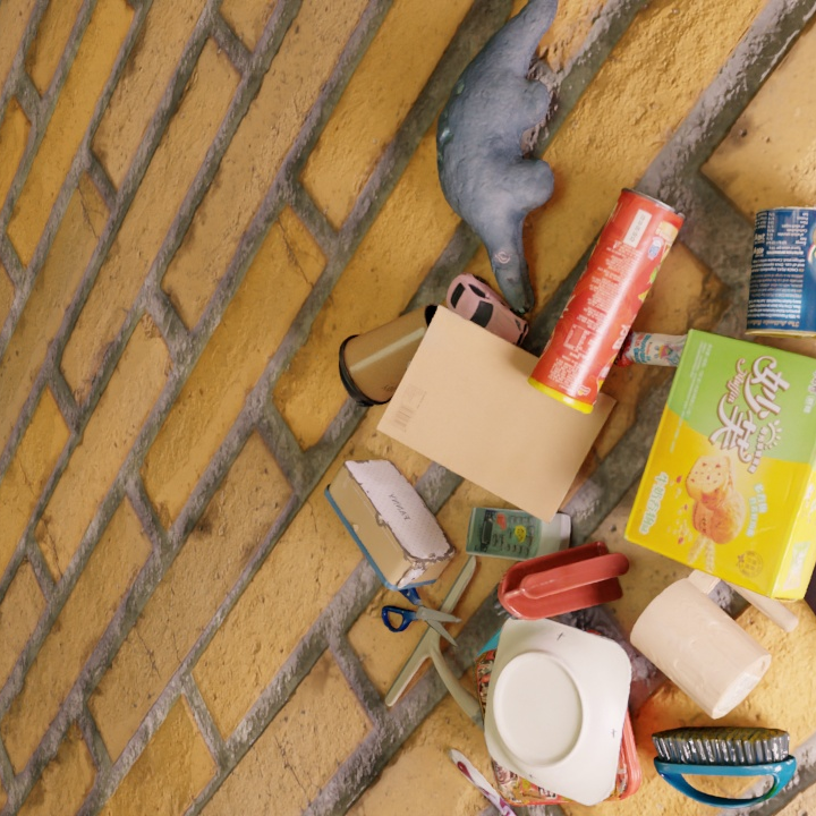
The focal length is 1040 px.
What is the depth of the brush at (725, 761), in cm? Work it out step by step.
Edge pixels: (653, 765), (797, 765)
Physical span across the view ~ 13.3 cm
Span in pixels = 797 - 653 = 144 px
Distance = focal length * physical span / span in pixels = 1040 * 13.3 / 144 = 96.1 cm
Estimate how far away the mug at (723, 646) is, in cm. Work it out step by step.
Edge pixels: (666, 586), (763, 677)
Physical span across the view ~ 12.3 cm
Span in pixels = sqrt((763 - 666)**2 + (677 - 586)**2) = 133 px
Distance = focal length * physical span / span in pixels = 1040 * 12.3 / 133 = 96.2 cm
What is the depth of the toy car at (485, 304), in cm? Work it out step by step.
Edge pixels: (448, 287), (528, 328)
Physical span across the view ~ 10.2 cm
Span in pixels = sqrt((528 - 448)**2 + (328 - 287)**2) = 90 px
Distance = focal length * physical span / span in pixels = 1040 * 10.2 / 90 = 117.9 cm
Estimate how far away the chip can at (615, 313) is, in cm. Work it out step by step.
Edge pixels: (656, 199), (556, 400)
Physical span across the view ~ 22.1 cm
Span in pixels = sqrt((656 - 556)**2 + (400 - 199)**2) = 225 px
Distance = focal length * physical span / span in pixels = 1040 * 22.1 / 225 = 102.2 cm
